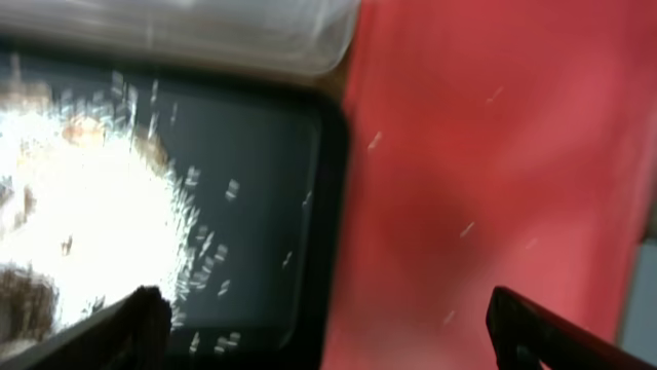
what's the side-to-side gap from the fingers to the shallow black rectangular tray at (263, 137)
4.2 cm left
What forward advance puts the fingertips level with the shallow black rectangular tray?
13.5 cm
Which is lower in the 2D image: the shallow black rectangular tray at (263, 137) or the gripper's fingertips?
the gripper's fingertips
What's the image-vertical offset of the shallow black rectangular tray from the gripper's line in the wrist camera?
0.6 cm up
